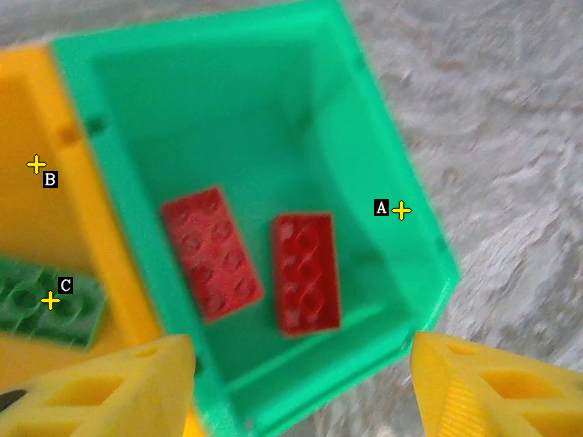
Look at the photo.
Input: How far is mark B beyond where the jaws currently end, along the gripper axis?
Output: 10.1 cm in the pointing direction.
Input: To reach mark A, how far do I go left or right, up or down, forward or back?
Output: About 4.6 cm to the right, 0.5 cm up and 8.1 cm forward.
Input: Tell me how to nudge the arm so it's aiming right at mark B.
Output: 13.2 cm to the left and 2.0 cm up, roughly.
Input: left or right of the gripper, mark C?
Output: Hmm, left.
